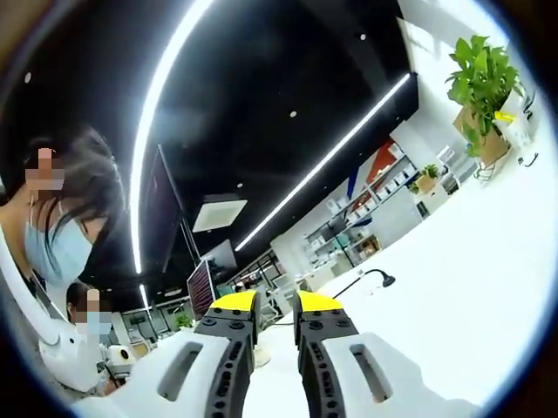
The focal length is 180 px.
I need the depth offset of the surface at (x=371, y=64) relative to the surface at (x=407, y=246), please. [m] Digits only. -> 1.44
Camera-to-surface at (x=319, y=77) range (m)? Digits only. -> 2.00
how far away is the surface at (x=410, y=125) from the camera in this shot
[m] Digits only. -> 3.65
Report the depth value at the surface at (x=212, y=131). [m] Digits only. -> 2.02
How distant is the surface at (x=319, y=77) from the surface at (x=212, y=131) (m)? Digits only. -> 1.61
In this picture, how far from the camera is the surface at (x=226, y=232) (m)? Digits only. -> 4.29
